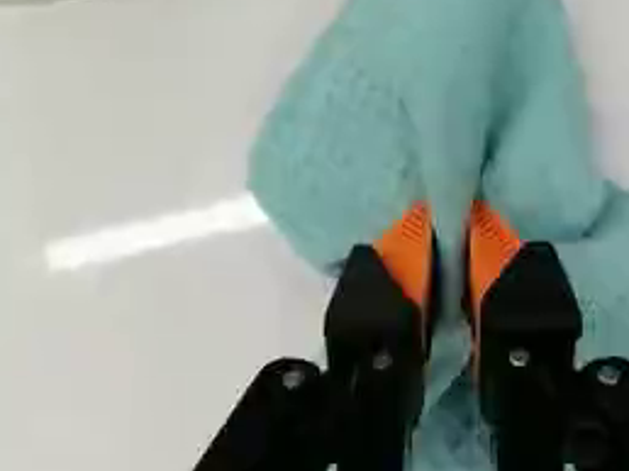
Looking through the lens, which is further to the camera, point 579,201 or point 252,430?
point 579,201

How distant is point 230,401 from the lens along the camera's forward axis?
0.814 ft

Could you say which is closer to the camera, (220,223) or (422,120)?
(422,120)

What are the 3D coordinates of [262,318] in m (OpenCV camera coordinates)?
(-0.018, 0.031, 0.245)

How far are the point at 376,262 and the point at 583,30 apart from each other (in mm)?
136

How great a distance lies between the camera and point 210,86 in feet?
0.84

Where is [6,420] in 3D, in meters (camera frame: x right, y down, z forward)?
(-0.118, 0.070, 0.278)

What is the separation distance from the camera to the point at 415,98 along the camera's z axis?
17.8 cm

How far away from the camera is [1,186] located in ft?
0.93

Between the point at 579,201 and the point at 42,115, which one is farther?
the point at 42,115

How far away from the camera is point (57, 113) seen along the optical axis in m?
0.28

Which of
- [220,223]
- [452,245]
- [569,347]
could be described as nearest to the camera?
[569,347]

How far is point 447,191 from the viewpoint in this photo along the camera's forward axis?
16.6 cm

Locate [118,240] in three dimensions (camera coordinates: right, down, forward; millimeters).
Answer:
(-78, 0, 266)

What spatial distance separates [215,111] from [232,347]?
0.313 ft

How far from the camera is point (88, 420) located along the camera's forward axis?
0.27 meters

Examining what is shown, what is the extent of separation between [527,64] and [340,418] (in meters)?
0.13

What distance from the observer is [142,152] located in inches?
10.41

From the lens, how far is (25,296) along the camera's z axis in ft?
0.91

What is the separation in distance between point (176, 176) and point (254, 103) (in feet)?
0.14

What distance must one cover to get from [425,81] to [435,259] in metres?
0.06

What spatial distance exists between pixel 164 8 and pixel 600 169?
0.20m

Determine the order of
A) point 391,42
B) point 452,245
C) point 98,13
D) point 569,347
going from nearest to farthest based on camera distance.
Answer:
point 569,347
point 452,245
point 391,42
point 98,13
